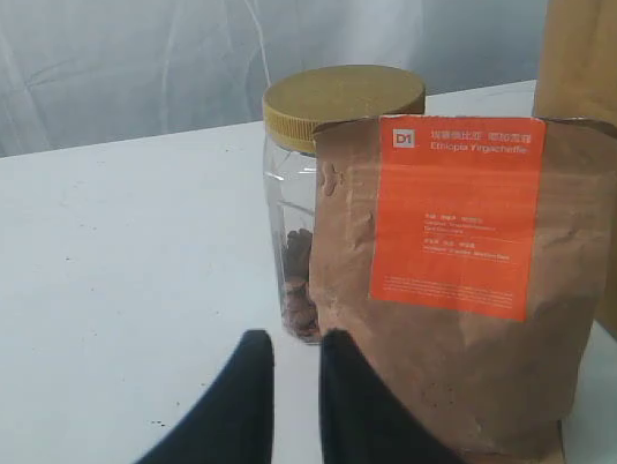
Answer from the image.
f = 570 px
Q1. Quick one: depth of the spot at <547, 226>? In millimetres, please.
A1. 238 millimetres

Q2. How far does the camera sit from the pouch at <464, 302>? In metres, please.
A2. 0.254 metres

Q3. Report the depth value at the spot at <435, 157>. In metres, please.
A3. 0.247 metres

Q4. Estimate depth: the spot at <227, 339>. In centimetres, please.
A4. 39.1 centimetres

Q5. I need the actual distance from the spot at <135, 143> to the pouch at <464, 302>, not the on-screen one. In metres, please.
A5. 0.551 metres

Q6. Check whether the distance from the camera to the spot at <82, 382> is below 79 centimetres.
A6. yes

